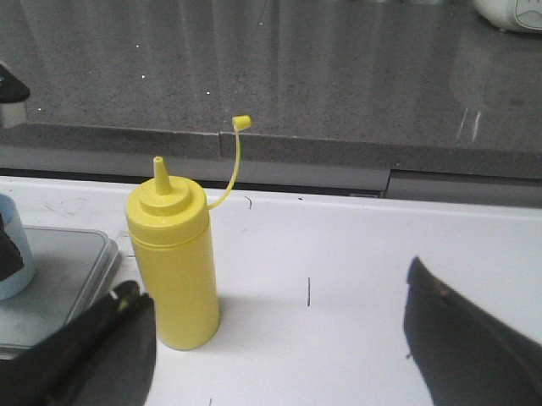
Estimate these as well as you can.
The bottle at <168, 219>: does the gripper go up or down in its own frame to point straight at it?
down
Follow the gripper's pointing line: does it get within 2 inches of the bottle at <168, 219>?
no
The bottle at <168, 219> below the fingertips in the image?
no
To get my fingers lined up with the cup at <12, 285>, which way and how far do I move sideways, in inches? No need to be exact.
left: 10 inches
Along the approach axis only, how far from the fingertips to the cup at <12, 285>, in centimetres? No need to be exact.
24 centimetres
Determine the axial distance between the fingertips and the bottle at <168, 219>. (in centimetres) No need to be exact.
18 centimetres
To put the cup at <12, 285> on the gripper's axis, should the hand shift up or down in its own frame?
down
